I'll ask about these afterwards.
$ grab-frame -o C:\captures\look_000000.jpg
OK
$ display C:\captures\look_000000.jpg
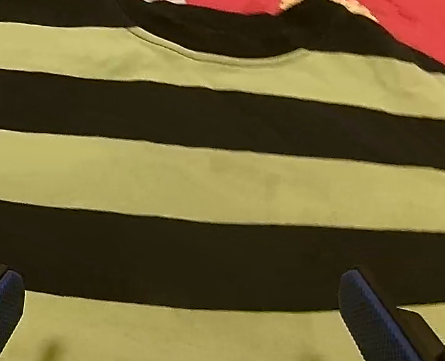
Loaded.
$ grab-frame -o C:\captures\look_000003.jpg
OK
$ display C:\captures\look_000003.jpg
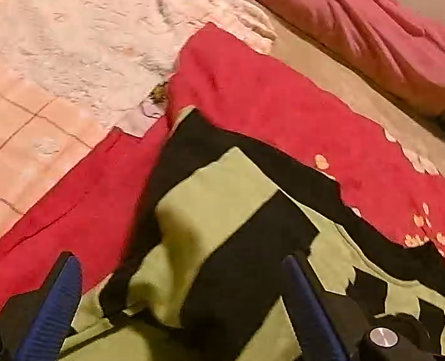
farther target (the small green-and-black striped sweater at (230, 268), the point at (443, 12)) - The point at (443, 12).
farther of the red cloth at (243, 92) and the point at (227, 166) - The red cloth at (243, 92).
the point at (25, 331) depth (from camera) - 7 cm.
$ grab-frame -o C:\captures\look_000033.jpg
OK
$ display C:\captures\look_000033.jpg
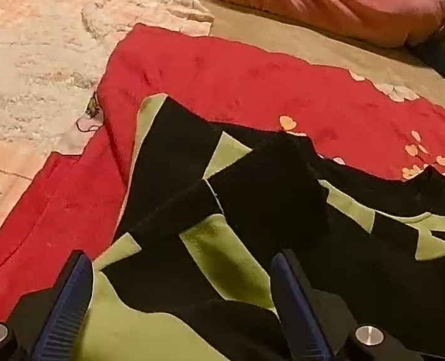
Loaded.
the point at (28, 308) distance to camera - 8 cm.
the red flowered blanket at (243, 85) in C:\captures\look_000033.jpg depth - 39 cm.
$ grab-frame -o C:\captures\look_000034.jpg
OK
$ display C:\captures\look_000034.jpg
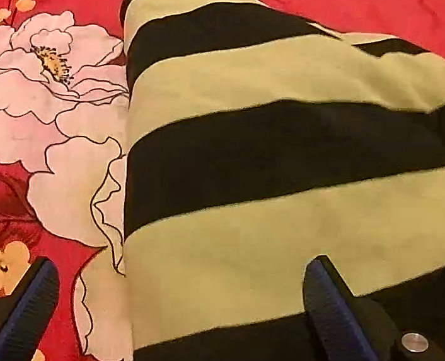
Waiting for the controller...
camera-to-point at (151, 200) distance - 14 cm.
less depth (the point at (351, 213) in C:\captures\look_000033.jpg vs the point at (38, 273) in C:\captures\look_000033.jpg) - The point at (38, 273) in C:\captures\look_000033.jpg.
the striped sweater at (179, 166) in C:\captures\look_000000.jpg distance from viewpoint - 19 cm.
